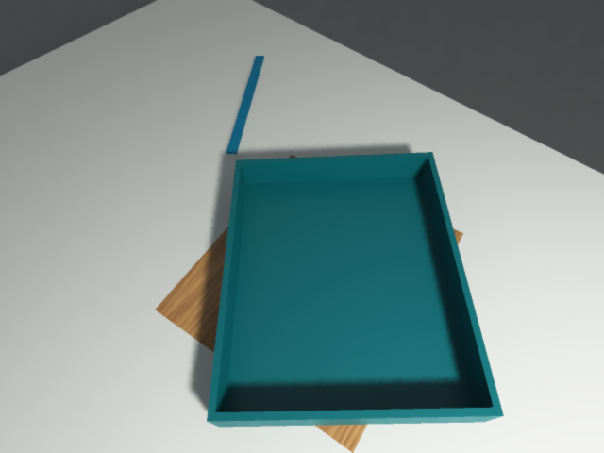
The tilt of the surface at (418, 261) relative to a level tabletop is 0°.
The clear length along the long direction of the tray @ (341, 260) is 0.27 m.
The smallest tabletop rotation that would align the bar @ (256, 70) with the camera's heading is 11°.
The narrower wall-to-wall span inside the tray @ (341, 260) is 0.22 m.
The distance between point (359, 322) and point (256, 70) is 0.44 m.
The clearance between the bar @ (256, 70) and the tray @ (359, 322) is 0.05 m.
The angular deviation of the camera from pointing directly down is 33°.
